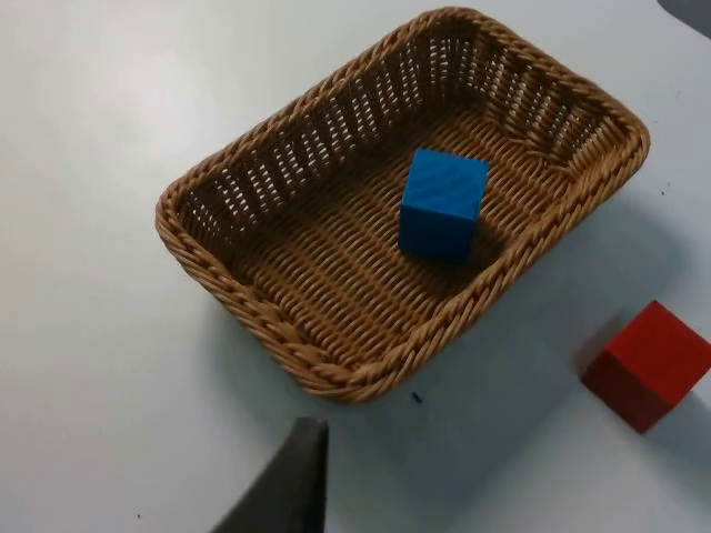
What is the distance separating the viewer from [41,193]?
508 millimetres

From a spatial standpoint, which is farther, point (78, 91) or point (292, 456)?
point (78, 91)

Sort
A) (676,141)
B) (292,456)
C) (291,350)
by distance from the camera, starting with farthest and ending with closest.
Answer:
(676,141) → (291,350) → (292,456)

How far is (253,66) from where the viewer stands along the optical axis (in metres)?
0.576

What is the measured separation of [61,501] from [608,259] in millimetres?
388

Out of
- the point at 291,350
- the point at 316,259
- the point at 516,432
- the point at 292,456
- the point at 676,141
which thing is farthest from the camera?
the point at 676,141

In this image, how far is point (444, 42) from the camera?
52.2 cm

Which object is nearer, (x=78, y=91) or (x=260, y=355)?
(x=260, y=355)

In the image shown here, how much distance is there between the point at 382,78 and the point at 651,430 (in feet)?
0.990

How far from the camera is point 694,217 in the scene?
0.501 metres

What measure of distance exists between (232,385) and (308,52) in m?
0.307

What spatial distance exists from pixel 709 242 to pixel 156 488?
1.345ft

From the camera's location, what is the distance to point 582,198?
1.396ft

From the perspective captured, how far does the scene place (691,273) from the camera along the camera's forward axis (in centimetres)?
47.7

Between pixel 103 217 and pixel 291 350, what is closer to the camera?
pixel 291 350

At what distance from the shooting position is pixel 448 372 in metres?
0.438

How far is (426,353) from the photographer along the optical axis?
1.218 feet

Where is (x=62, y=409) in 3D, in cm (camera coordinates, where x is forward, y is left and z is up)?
(42.5, 18.1, -7.7)

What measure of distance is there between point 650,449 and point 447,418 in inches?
4.84

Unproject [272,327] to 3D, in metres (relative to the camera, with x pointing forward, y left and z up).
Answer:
(0.378, 0.046, -0.023)

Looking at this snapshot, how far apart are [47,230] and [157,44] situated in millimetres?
200

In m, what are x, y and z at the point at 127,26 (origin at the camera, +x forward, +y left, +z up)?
(0.599, 0.199, 0.228)

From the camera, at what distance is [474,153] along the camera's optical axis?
20.31 inches
